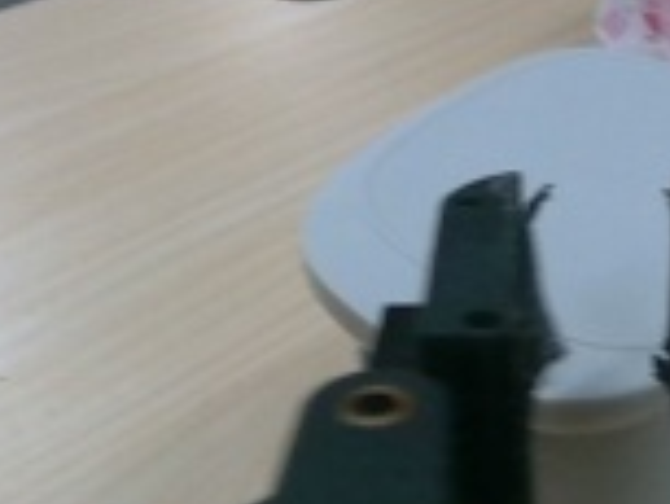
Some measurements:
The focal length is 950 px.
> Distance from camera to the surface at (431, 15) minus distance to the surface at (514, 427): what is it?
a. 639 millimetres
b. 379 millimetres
b. 379 millimetres
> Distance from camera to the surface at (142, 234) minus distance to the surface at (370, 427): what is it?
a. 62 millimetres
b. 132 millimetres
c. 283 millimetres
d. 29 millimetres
c. 283 millimetres
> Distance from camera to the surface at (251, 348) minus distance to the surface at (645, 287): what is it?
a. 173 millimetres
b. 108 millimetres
a. 173 millimetres
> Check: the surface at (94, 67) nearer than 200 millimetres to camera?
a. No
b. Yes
a. No
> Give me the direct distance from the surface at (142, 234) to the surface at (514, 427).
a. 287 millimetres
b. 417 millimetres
a. 287 millimetres
